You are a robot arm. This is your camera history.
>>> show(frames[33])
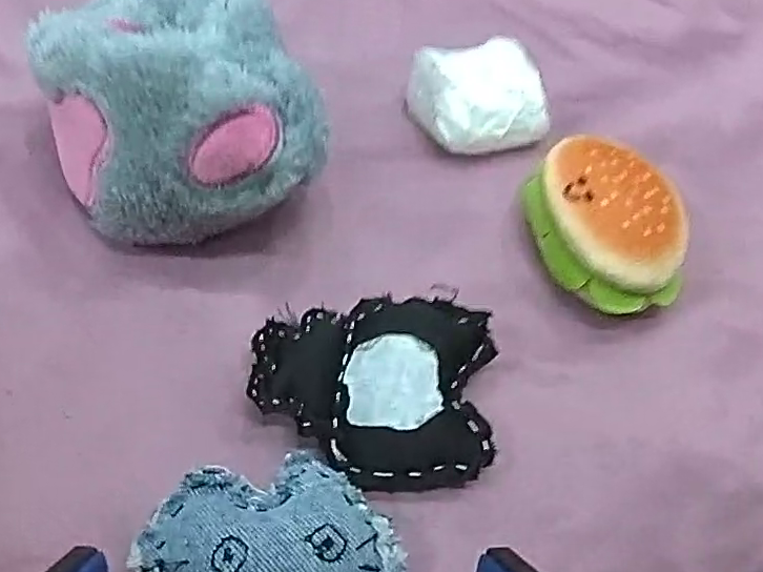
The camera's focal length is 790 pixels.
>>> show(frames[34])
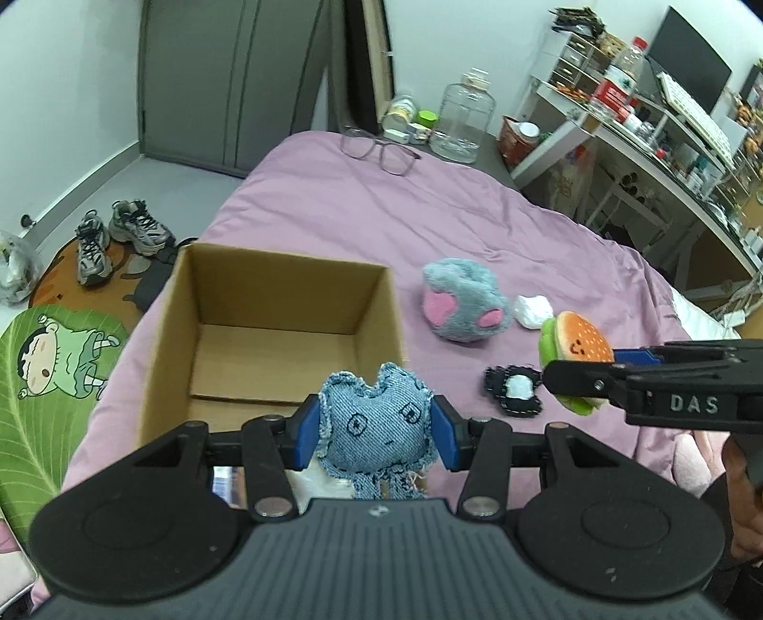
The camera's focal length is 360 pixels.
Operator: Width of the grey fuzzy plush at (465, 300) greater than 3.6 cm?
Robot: Yes.
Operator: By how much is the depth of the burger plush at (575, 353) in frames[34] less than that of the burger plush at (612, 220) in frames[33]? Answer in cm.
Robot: 5.4 cm.
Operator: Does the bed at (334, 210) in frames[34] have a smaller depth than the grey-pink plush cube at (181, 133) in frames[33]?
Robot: No.
